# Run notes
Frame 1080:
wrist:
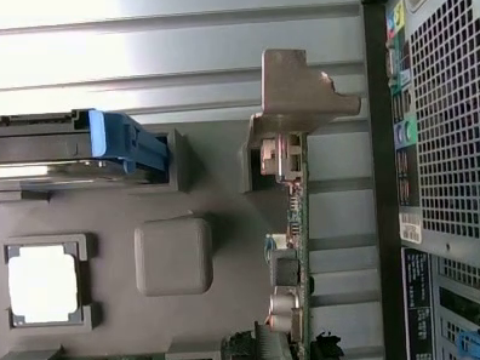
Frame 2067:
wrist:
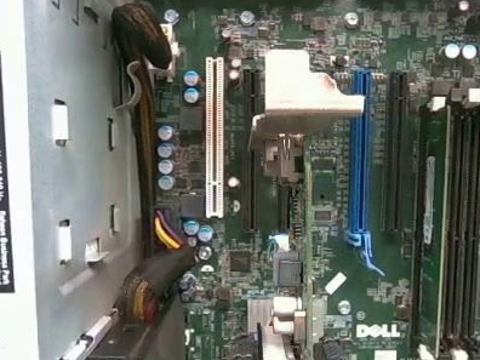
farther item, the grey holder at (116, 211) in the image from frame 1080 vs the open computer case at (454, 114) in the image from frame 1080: the grey holder
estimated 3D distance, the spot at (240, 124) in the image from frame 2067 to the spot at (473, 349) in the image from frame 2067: 185 millimetres
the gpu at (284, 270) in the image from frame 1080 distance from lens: 150 millimetres
